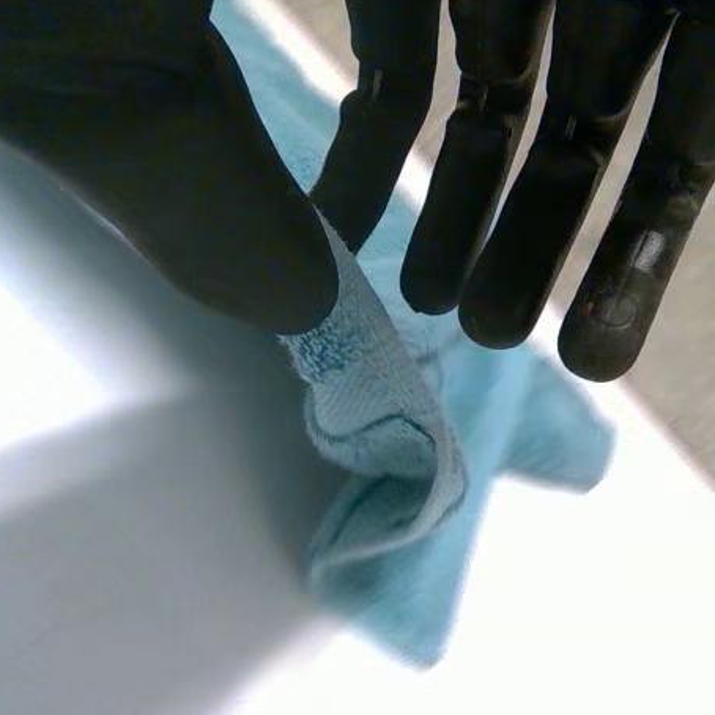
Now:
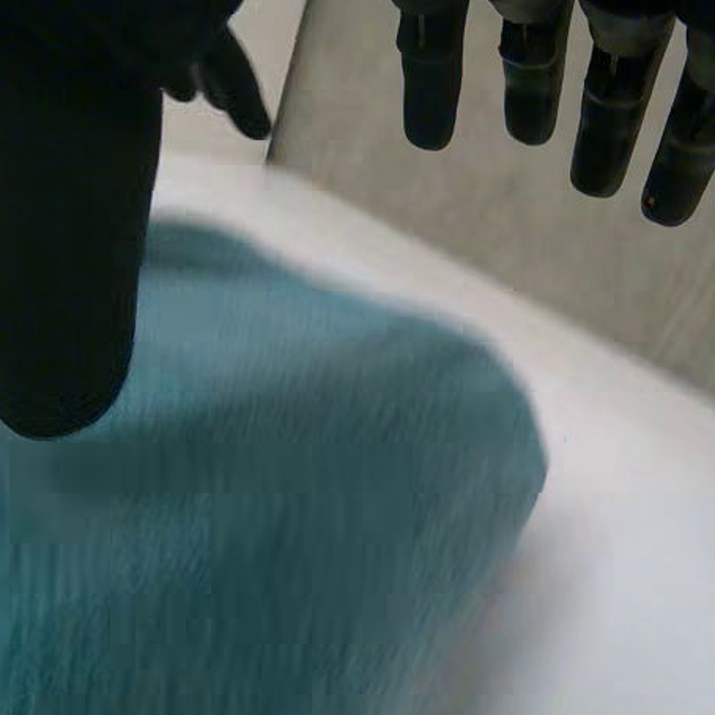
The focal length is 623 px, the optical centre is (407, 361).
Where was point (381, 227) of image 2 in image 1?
out of view
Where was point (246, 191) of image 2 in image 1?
out of view
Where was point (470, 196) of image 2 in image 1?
out of view
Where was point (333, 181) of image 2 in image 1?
out of view
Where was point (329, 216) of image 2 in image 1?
out of view
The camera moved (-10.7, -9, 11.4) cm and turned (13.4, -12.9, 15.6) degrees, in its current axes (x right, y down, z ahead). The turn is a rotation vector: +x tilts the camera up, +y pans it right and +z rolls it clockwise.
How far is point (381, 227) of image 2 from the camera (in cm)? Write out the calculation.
Match in image 1: out of view, so can't triangulate
Depth by eye ~ 74.2 cm
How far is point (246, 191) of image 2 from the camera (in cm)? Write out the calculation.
Match in image 1: out of view, so can't triangulate
Depth by eye ~ 69.8 cm
